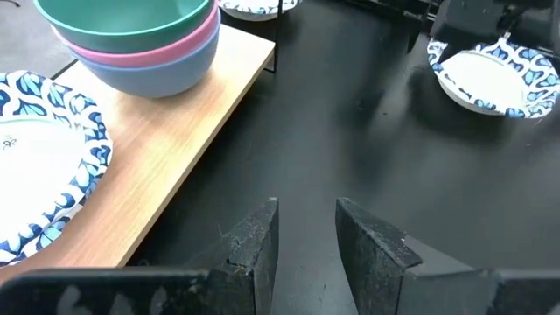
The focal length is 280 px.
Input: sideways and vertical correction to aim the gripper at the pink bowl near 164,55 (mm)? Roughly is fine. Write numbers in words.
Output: Left one hundred eight millimetres and up fifty-seven millimetres
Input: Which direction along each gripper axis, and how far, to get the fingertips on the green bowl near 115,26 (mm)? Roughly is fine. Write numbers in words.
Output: Left one hundred eighty-two millimetres, up eighty-six millimetres and forward two hundred twenty-one millimetres
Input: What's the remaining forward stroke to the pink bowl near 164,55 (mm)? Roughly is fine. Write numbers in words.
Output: One hundred fifty millimetres
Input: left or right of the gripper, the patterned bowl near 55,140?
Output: Left
